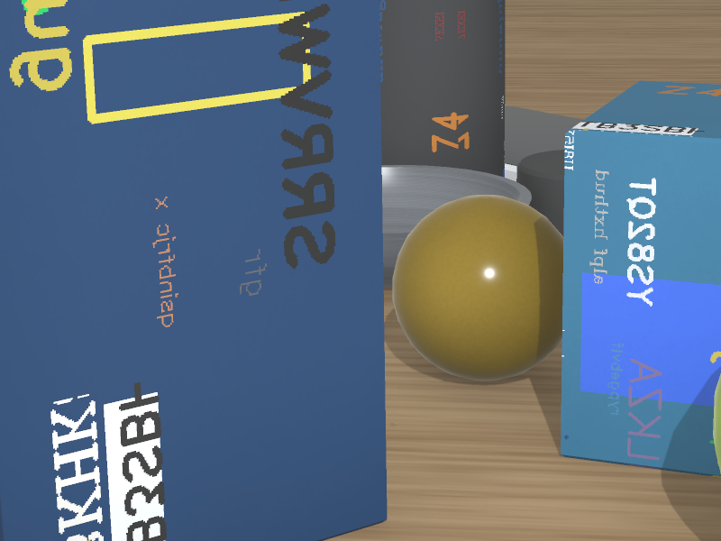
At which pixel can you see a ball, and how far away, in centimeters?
(481, 288), 38.7 centimeters

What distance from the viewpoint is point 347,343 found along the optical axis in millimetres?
320

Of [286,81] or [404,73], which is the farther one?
[404,73]

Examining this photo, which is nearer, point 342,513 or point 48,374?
point 48,374

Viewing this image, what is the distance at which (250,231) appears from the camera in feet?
0.994

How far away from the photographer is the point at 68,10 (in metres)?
0.275

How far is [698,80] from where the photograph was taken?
785 millimetres

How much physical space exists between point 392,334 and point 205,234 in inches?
6.04

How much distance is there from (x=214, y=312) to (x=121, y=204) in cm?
2.7

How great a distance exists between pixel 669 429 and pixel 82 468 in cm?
12.3

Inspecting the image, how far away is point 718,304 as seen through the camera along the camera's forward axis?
1.125ft

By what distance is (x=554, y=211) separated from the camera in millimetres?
503

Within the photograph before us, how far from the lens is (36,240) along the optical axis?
28.0cm

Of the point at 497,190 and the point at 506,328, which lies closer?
the point at 506,328

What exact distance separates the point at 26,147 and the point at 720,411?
0.401 feet

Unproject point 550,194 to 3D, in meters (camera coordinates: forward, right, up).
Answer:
(0.502, 0.054, 0.022)

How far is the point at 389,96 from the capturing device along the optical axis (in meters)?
0.536

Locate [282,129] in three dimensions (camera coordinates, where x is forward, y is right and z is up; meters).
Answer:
(0.302, -0.013, 0.024)
